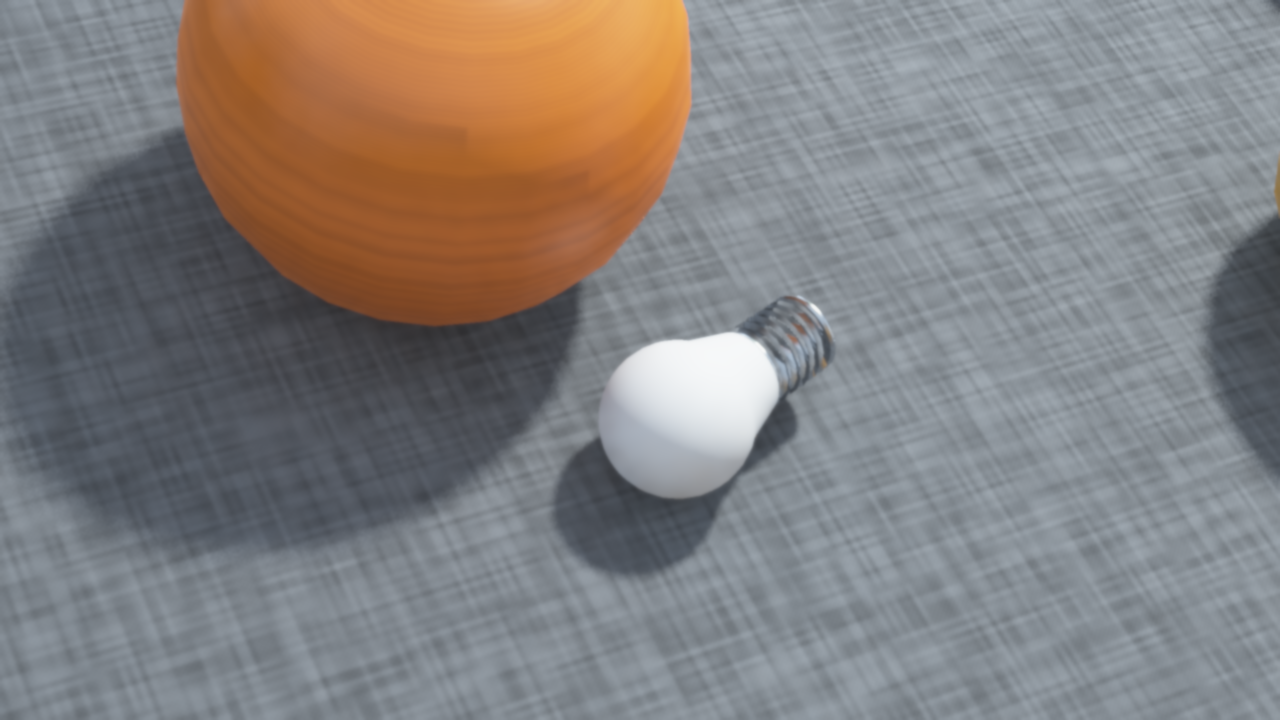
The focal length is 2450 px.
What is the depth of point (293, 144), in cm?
34.8
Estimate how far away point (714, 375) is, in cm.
36.9
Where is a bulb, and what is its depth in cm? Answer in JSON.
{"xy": [708, 398], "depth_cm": 36.7}
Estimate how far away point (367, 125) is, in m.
0.343
